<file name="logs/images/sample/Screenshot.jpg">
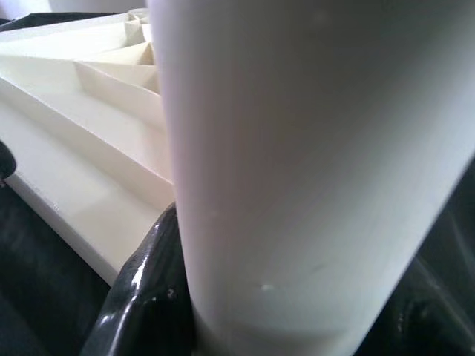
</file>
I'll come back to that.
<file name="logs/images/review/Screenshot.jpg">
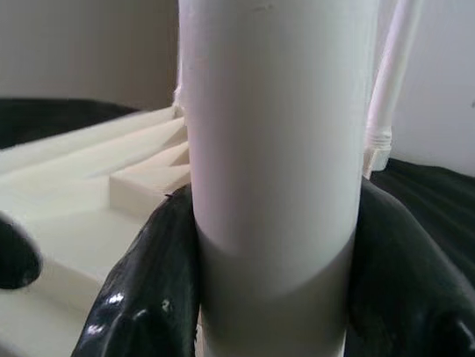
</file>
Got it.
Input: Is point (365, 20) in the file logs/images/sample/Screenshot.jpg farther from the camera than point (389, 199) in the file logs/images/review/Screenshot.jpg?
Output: no
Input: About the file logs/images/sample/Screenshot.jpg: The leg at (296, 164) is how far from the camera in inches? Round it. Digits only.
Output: 2
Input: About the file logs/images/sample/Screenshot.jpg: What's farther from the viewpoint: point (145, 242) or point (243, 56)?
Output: point (145, 242)
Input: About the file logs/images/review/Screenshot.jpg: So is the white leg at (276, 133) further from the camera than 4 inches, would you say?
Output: no
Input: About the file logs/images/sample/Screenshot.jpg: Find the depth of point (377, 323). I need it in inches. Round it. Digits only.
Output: 2
